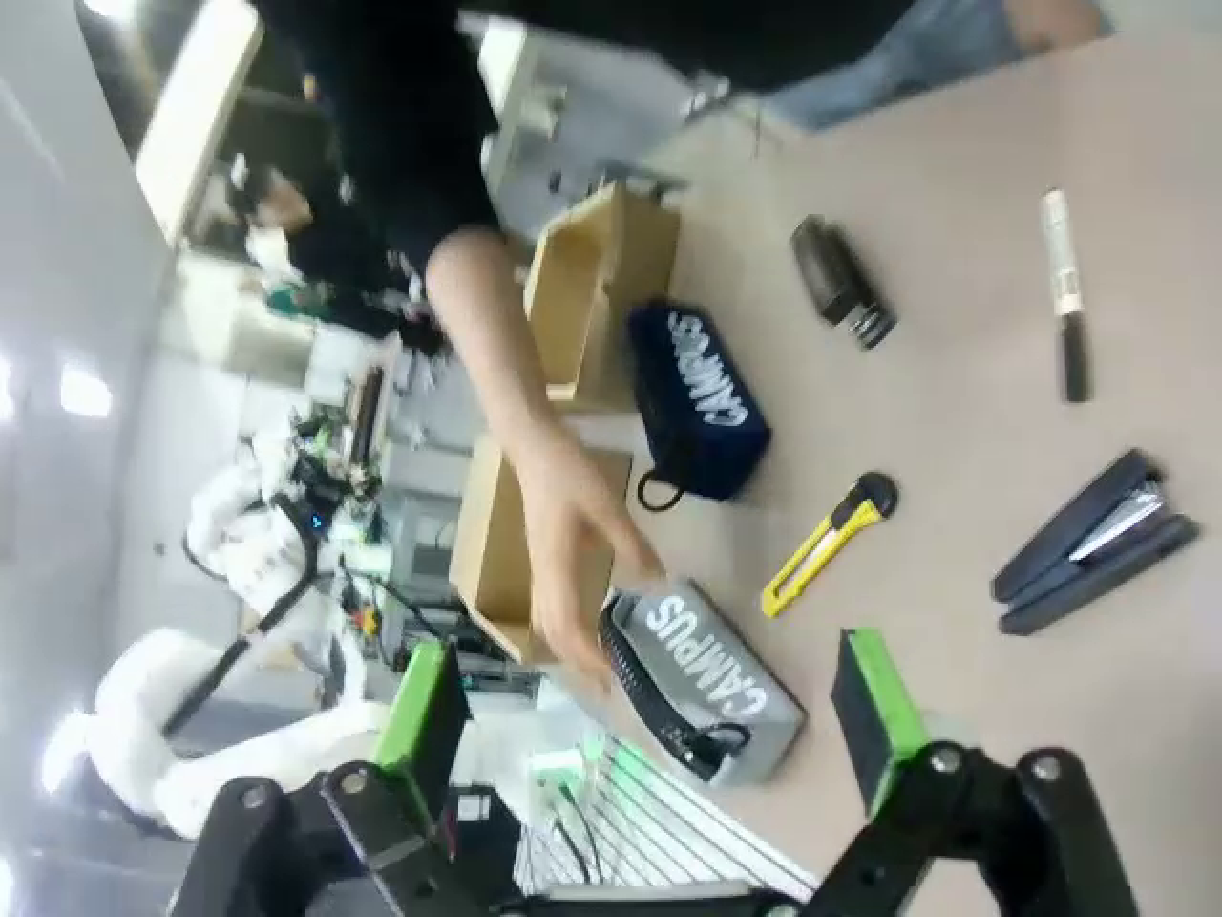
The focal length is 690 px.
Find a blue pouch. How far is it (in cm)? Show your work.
Location: (707, 428)
Endpoints: (638, 407), (753, 400)
Size in pixels = √((753 − 638)² + (407 − 400)²) = 115 px
Actual size ≈ 9.9 cm
Distance = focal length × actual size ÷ size in pixels = 690 × 9.9 ÷ 115 = 59.4 cm
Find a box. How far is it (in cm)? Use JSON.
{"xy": [621, 276], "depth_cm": 71.4}
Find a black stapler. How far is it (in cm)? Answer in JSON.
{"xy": [1117, 526], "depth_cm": 28.0}
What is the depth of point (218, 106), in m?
3.88
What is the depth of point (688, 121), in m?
2.58
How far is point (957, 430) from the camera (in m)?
0.40
